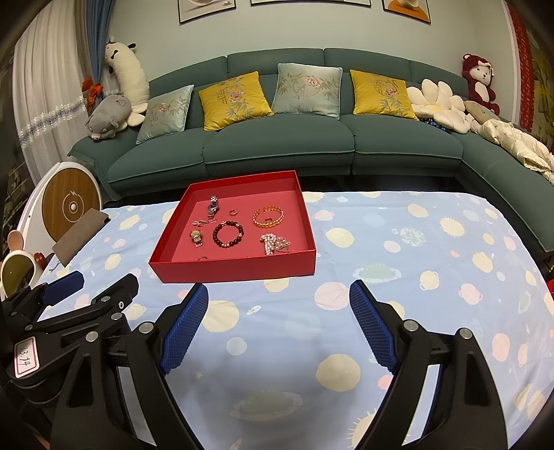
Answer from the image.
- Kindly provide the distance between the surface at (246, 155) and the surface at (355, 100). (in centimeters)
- 83.6cm.
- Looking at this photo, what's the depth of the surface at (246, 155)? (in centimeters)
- 90.7cm.
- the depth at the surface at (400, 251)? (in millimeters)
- 302mm.
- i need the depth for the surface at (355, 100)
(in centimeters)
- 113.6cm.
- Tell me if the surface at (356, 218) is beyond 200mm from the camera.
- Yes.
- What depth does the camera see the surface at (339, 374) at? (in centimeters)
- 17.9cm.
